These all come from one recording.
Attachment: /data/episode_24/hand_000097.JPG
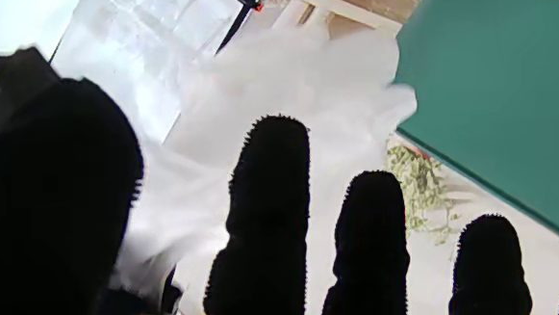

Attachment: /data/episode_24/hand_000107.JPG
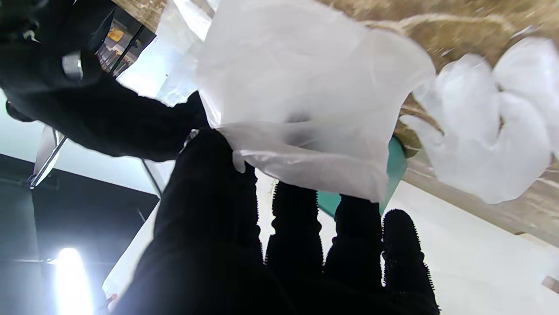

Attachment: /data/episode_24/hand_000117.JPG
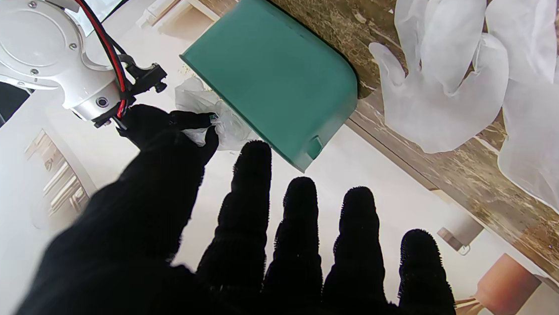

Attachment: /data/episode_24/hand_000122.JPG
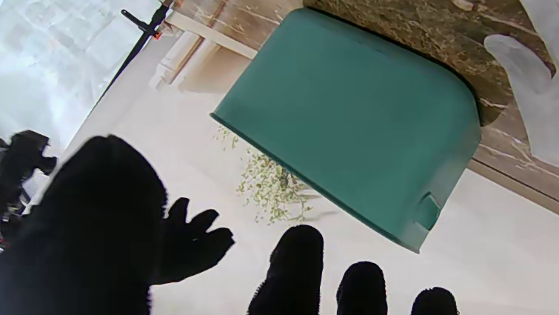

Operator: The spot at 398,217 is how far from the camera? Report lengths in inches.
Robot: about 12.9 inches
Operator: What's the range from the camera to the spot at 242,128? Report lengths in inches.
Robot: about 15.6 inches
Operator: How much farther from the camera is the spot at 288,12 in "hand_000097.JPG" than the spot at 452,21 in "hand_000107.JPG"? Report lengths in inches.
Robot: 41.9 inches
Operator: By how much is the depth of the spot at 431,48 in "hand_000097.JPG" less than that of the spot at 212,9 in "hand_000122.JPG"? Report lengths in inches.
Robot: 12.1 inches
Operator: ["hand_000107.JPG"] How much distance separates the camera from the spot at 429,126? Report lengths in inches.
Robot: about 10.0 inches
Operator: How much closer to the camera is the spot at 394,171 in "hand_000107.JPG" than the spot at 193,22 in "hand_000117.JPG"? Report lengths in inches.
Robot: 21.4 inches
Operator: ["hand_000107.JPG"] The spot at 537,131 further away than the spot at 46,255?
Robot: no
